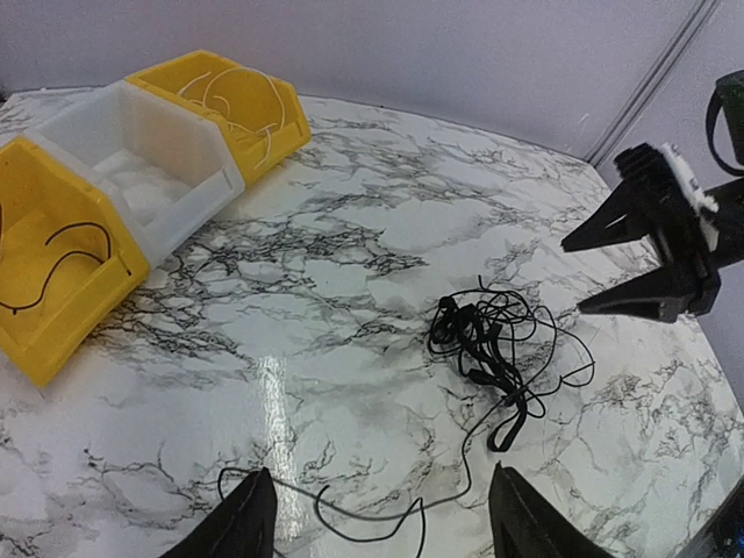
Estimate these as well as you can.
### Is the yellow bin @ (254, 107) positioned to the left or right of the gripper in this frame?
left

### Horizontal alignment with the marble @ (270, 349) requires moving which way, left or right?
left

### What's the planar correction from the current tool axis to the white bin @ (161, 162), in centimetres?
left by 22.4 centimetres, then up by 5.9 centimetres

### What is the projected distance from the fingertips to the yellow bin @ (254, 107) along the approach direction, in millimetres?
roughly 389 millimetres

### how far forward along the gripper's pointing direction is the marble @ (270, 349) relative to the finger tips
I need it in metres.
roughly 0.176 metres

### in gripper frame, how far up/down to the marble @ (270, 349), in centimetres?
down by 7.4 centimetres

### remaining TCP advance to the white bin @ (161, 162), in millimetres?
roughly 301 millimetres

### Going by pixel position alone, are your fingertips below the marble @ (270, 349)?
yes

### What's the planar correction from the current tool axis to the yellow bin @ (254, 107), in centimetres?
left by 14.6 centimetres, then up by 10.6 centimetres

